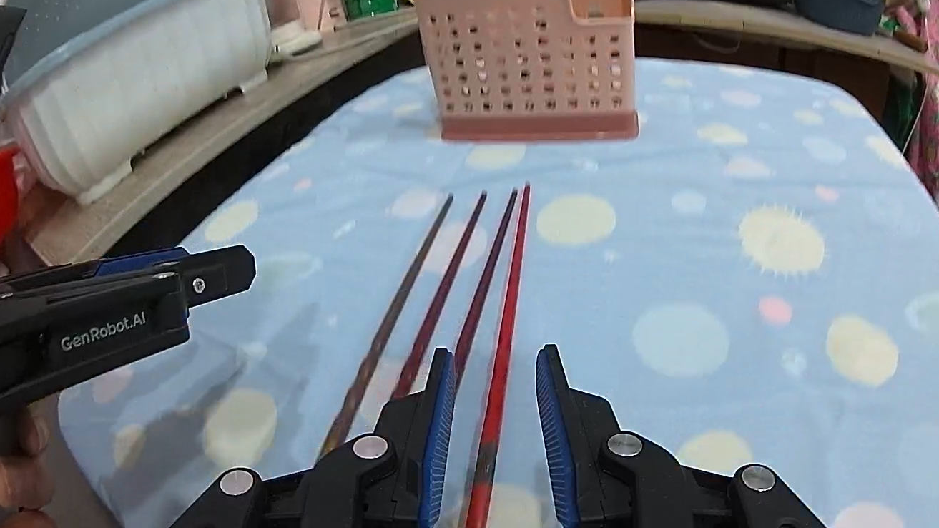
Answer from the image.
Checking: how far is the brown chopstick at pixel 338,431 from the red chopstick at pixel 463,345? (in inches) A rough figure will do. Best guess: 3 in.
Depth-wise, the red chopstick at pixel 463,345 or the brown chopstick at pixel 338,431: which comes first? The brown chopstick is nearer the lens.
